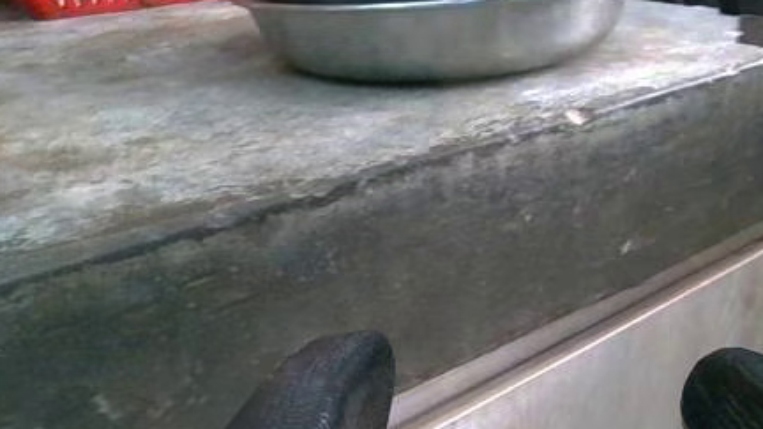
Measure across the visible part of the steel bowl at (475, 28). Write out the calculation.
Actual size ≈ 13.2 cm
Opposite edges: (263, 35), (612, 24)
Apparent size = √((612 - 263)² + (35 - 24)²) = 349 px
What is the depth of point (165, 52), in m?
0.329
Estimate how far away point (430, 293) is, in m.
0.217
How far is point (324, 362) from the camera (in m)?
0.087
